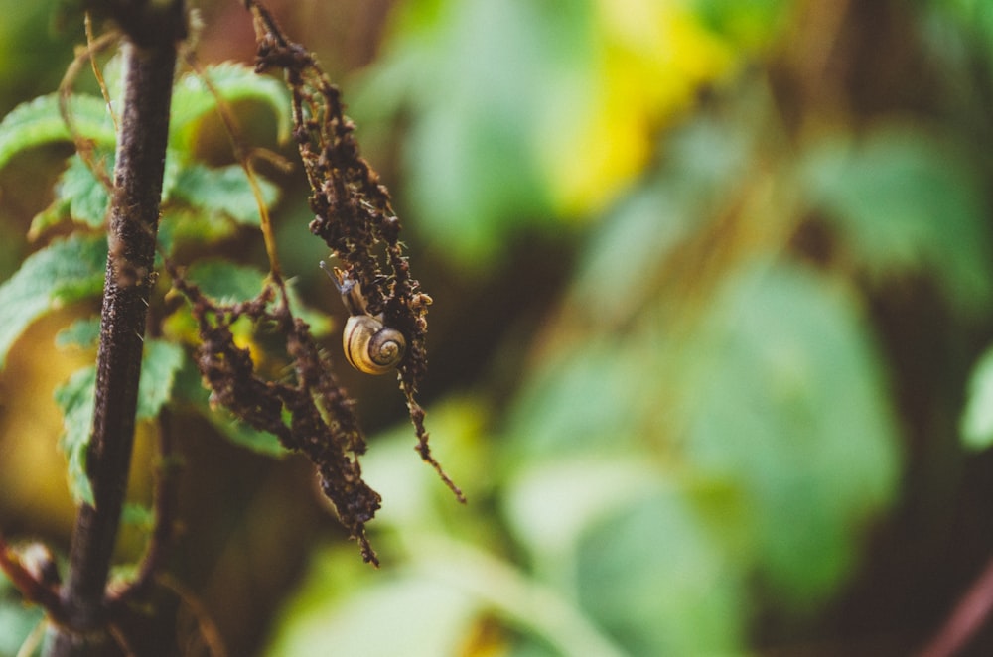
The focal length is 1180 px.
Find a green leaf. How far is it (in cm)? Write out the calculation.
Position in the image: (789, 423)
Opposite edges: (760, 262), (822, 598)
Span in pixels = √((822 − 760)² + (598 − 262)²) = 342 px
Physical span ≈ 9.0 cm
Distance = focal length × physical span ÷ span in pixels = 1180 × 9.0 ÷ 342 = 31.1 cm
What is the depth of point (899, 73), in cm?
34.4
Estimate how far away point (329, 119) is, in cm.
13.3
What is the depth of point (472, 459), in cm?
35.0
